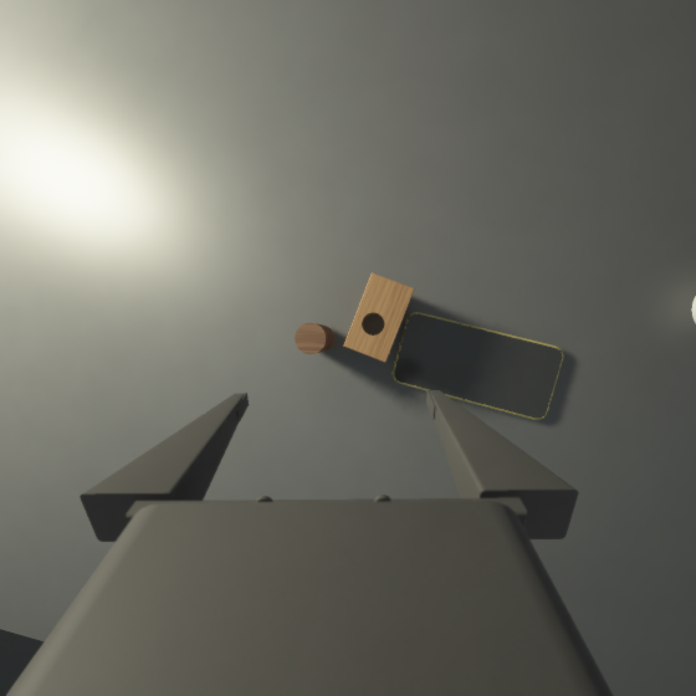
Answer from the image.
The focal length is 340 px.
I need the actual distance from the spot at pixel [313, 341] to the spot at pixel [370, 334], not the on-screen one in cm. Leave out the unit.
6

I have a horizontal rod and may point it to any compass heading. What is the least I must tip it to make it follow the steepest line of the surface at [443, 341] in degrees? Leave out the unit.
0

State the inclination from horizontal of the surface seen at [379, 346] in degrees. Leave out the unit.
0

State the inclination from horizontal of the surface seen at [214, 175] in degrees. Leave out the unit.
0

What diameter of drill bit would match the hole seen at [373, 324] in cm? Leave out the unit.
2

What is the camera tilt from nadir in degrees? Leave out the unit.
7

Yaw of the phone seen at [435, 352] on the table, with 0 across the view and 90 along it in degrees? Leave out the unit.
15

